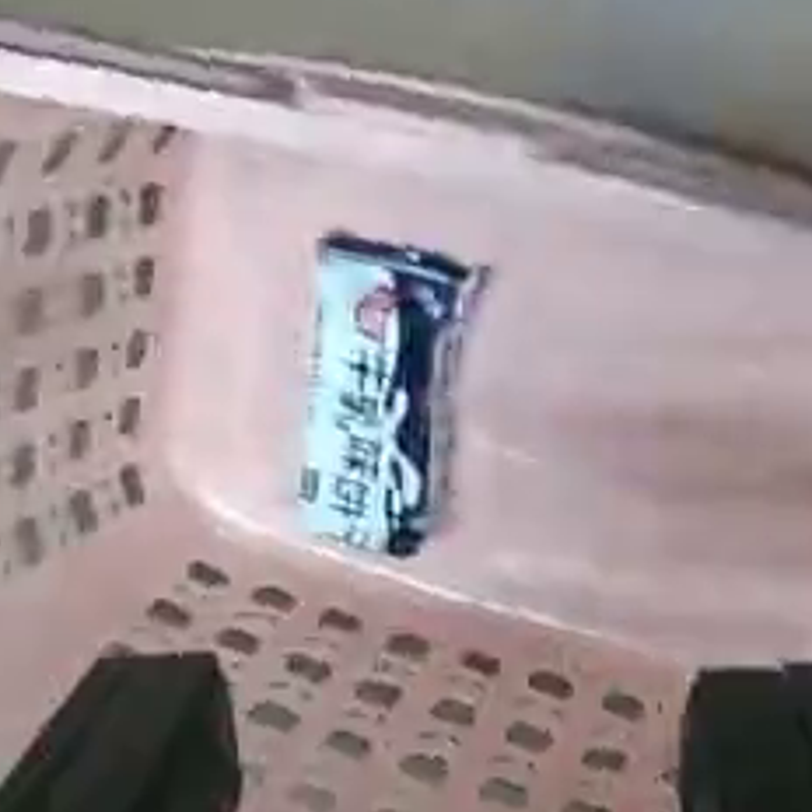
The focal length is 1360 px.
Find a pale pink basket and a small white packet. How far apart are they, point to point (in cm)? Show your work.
Pale pink basket: pixel (757, 442), depth ≈ 38.5 cm
Small white packet: pixel (379, 400), depth ≈ 38.4 cm
Gap across the image ≈ 10.8 cm
Depth gap = 38.5 − 38.4 = 0.1 cm
Distance = √(gap across the image² + depth gap²) = √(10.8² + 0.1²) = 10.8 cm
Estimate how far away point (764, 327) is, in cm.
37.7
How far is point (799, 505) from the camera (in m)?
0.386
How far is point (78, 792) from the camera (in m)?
0.110
